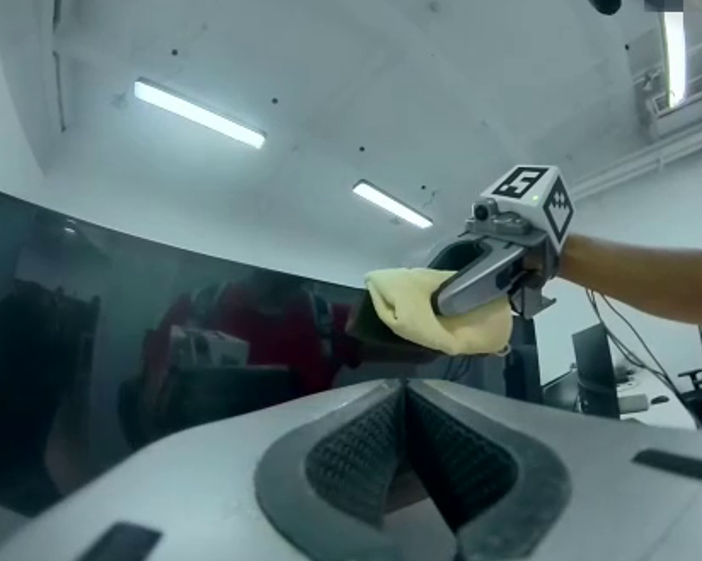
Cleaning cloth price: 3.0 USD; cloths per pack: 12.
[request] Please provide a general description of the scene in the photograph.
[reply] The photograph shows an indoor room in which a hand-held gripper presses a piece of fabric against a large, dark, glossy surface. A person's arm extends from the right, and another gripper's jaws occupy the foreground. Lights are mounted overhead, and a desk with equipment is visible in the background on the right.
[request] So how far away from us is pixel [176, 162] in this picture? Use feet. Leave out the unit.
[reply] 9.4
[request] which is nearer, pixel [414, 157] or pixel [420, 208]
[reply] pixel [414, 157]
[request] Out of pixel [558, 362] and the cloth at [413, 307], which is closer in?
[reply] cloth at [413, 307]
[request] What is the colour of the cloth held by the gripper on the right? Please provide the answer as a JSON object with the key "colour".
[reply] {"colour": "yellow"}
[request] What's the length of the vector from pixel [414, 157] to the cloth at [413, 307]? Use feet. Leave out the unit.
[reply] 10.2
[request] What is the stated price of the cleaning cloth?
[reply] The stated price of the cleaning cloth is 3.0 USD.
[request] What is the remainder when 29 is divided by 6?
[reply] The remainder when 29 is divided by 6 is 5.
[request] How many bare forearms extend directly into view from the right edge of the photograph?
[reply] One bare forearm extends into view from the right edge.
